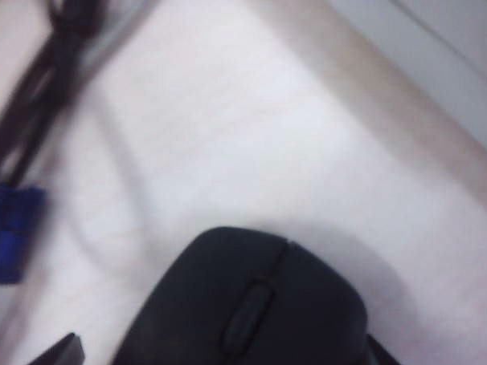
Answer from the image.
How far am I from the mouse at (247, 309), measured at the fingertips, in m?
0.013 m
